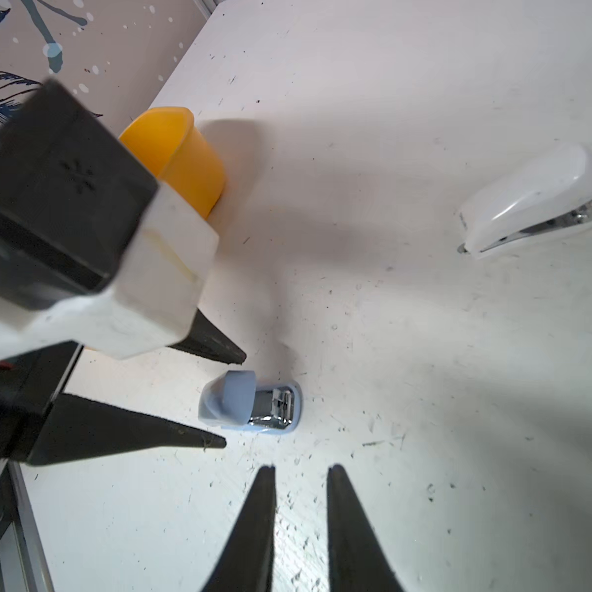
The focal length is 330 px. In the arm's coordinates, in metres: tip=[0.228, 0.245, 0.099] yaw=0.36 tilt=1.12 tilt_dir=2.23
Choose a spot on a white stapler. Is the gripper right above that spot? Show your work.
White stapler: at (539, 204)
Going straight down, the gripper lands at: (391, 494)
Offset right in the picture ~ 0.093 m
Offset up in the picture ~ 0.100 m
Picture right, in the arm's axes = (cos(yaw), sin(yaw)) = (cos(0.36), sin(0.36)) = (0.936, 0.352)
Picture up, in the arm's axes = (-sin(yaw), cos(yaw)) = (-0.352, 0.936)
Move = offset right * picture right + offset up * picture up = 0.093 * (0.936, 0.352) + 0.100 * (-0.352, 0.936) = (0.052, 0.126) m
Goal = tip + move = (0.228, 0.245) + (0.052, 0.126) = (0.280, 0.371) m
Distance to move = sqrt(0.052**2 + 0.126**2) = 0.136 m
Lined up (within 0.02 m)? 0.136 >= 0.02, so no
